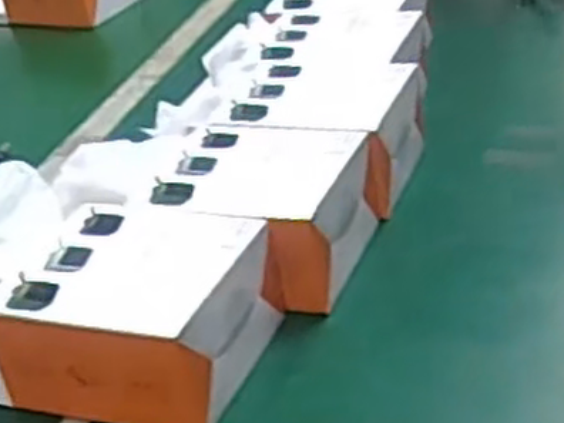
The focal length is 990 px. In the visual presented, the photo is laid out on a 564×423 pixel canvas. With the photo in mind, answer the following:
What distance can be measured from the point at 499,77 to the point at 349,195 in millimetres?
308

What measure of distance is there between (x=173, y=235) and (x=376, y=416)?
13.8 cm

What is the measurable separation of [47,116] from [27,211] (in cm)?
50.7

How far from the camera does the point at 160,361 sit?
0.445m

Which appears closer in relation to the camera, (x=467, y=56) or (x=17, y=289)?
(x=17, y=289)

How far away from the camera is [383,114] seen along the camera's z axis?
59.5 centimetres

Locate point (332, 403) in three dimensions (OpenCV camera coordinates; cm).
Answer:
(2.4, 9.2, 47.2)

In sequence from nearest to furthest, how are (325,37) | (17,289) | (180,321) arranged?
1. (180,321)
2. (17,289)
3. (325,37)

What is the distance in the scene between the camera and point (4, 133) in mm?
998

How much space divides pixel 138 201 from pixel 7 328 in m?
0.103

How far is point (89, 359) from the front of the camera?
46.7cm

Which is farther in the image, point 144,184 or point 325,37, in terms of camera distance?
point 325,37

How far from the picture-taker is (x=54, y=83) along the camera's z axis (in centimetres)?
105.2

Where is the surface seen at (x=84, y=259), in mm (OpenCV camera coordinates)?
(-99, 24, 503)

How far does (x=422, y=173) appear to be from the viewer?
26.11 inches

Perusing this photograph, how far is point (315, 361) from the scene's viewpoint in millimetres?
505

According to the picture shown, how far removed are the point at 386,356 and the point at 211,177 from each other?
5.62 inches

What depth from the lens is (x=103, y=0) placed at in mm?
1062

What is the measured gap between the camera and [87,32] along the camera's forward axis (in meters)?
1.060

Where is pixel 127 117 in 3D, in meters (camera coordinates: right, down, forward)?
(-0.124, -0.076, 0.808)

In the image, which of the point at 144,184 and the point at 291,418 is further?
the point at 144,184

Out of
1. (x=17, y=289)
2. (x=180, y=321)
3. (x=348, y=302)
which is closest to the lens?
(x=180, y=321)

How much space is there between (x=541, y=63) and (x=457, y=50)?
3.87 inches
